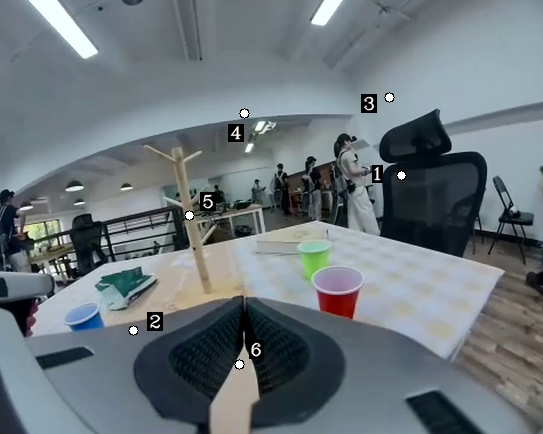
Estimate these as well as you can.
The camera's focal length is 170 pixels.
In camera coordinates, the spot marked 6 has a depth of 192 mm.
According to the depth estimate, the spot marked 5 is 330 mm from the camera.
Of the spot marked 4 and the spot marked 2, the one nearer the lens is the spot marked 2.
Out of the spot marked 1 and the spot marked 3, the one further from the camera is the spot marked 3.
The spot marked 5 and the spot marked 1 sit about 921 mm from each other.
